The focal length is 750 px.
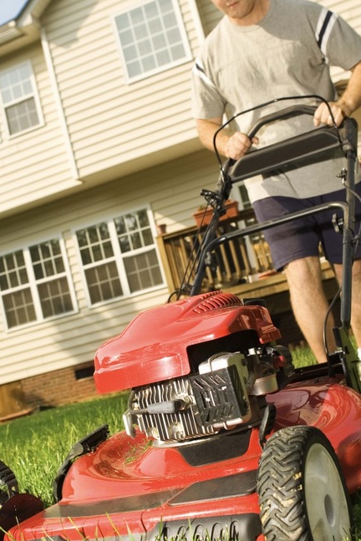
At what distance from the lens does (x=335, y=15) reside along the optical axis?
11.7 ft

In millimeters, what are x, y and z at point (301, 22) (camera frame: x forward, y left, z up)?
(3500, -560, 1152)

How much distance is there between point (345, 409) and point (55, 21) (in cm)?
1202

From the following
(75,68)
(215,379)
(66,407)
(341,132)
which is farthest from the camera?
(75,68)

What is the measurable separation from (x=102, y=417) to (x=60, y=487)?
3270 mm

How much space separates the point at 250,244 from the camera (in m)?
11.1

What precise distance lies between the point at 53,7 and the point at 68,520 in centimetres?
1235

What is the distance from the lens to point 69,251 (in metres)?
13.8

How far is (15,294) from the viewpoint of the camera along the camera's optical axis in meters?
14.2

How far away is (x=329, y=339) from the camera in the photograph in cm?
350

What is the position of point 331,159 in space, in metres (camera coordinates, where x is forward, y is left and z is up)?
(3.47, -0.70, 0.51)

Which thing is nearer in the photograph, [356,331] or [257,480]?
[257,480]

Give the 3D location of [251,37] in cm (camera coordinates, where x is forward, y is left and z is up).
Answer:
(351, -33, 108)

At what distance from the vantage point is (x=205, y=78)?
3.63 m

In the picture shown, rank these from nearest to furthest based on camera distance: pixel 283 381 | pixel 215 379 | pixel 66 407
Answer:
pixel 215 379
pixel 283 381
pixel 66 407

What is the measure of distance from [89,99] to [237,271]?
468cm

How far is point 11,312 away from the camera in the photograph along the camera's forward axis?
14272 millimetres

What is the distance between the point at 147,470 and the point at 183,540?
1.49ft

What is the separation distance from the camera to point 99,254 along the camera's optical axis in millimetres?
13590

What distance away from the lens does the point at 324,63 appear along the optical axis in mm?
3612

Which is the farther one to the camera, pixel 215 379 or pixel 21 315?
pixel 21 315

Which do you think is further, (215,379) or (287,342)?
(287,342)

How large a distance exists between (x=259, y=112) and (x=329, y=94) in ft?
1.25
